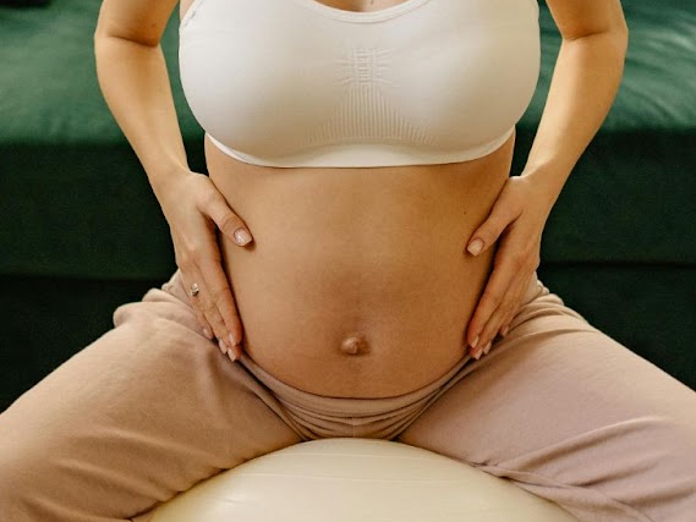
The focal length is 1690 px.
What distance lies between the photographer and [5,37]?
2.65m

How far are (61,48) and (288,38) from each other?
3.83ft

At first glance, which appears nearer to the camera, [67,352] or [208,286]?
[208,286]

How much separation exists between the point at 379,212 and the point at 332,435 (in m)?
0.25

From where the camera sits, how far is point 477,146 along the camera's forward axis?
1575mm

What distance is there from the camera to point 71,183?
7.65 ft

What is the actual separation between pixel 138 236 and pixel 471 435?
87 cm

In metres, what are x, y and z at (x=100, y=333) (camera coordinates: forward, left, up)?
(2.43, 0.36, -0.10)

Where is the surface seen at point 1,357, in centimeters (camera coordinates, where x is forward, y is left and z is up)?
(245, 50, -14)

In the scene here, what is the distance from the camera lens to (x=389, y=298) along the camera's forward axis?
1587mm

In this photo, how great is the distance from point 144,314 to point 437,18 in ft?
1.43

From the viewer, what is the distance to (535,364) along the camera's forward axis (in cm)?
162

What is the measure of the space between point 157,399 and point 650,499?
46cm

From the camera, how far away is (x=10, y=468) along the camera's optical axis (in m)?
1.44

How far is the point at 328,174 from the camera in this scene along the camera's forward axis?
1.56 m

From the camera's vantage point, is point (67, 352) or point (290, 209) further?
point (67, 352)

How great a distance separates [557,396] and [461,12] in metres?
0.37

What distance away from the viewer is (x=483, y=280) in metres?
1.64

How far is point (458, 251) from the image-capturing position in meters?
1.60

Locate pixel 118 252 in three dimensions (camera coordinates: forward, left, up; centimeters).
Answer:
(236, 32, 1)
